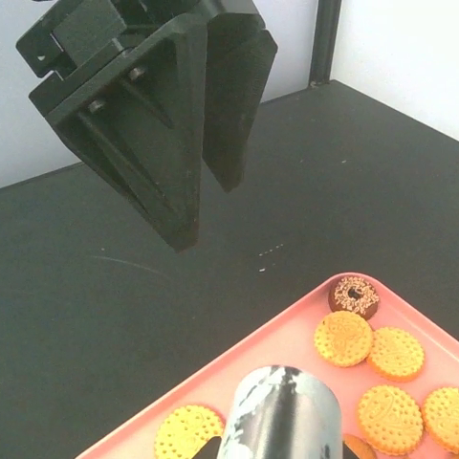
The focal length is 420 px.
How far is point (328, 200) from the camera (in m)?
0.500
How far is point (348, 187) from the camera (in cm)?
52.0
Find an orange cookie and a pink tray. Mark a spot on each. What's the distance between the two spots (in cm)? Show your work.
Orange cookie: pixel (344, 335), depth ≈ 34.1 cm
Pink tray: pixel (273, 346), depth ≈ 34.5 cm
Offset across the image ≈ 5.9 cm
Depth offset = 34.5 - 34.1 = 0.4 cm
Total distance = √(offset across the image² + depth offset²) = √(5.9² + 0.4²) = 5.9 cm
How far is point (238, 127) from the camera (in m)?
0.238
